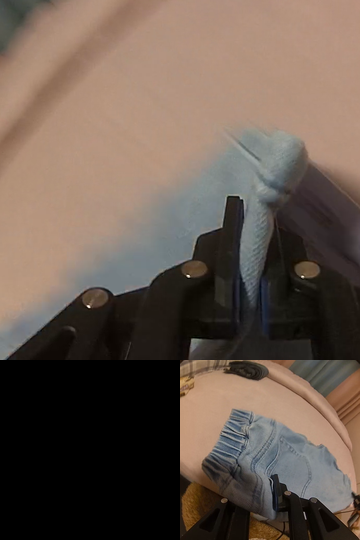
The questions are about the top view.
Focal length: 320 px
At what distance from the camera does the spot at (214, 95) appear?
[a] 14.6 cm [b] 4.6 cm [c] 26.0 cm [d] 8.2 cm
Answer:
[c] 26.0 cm
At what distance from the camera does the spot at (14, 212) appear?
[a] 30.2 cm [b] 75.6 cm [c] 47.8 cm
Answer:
[c] 47.8 cm
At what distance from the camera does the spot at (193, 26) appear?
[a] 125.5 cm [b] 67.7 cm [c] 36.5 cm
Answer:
[c] 36.5 cm
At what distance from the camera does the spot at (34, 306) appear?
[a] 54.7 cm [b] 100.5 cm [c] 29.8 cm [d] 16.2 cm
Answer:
[c] 29.8 cm
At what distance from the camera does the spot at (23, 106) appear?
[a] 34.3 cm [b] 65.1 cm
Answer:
[b] 65.1 cm
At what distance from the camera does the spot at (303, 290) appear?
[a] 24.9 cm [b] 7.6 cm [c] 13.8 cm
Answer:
[b] 7.6 cm
